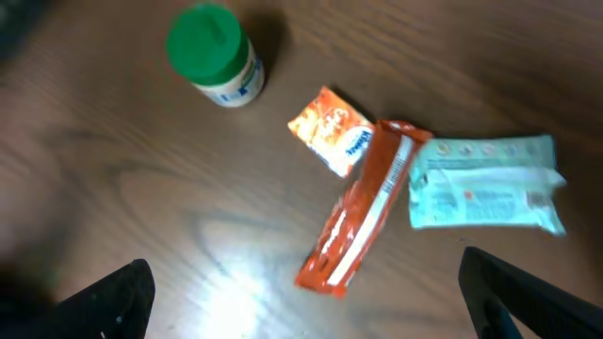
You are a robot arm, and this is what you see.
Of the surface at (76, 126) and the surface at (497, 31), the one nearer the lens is the surface at (497, 31).
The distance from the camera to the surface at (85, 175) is 0.344 meters.
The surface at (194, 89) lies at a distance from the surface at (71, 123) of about 0.157 meters.
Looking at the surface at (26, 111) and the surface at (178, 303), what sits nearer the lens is the surface at (178, 303).
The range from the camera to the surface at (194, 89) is 0.338 meters.
